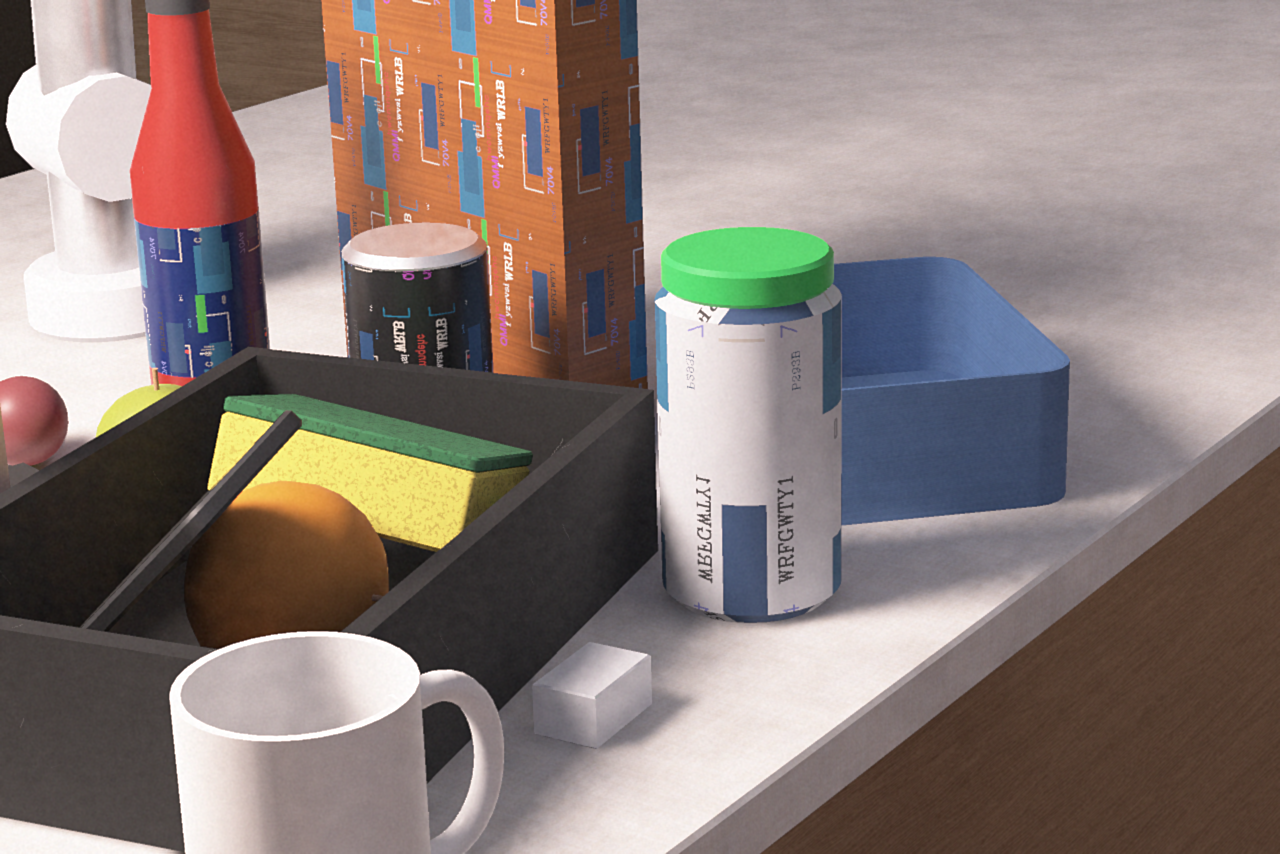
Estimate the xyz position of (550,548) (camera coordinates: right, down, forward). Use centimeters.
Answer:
(-3.5, 4.8, 100.2)

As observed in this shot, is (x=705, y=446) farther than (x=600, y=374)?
No

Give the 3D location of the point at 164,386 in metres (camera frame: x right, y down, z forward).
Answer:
(-0.219, -0.019, 1.168)

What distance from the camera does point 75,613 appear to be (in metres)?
1.036

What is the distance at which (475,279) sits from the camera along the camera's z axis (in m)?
1.139

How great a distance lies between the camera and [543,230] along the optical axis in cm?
120.5

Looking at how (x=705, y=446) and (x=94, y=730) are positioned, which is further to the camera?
(x=705, y=446)

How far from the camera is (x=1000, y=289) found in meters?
1.470

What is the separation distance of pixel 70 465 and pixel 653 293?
52.5 cm

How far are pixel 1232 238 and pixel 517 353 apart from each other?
0.531 metres

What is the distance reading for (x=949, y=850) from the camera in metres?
2.605

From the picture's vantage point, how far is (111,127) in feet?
4.562

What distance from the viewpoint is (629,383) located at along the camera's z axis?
4.093 ft

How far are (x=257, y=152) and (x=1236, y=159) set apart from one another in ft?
2.273

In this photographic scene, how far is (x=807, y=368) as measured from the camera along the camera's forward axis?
3.306 ft

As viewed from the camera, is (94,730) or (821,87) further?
(821,87)

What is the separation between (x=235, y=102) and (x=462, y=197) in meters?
4.282
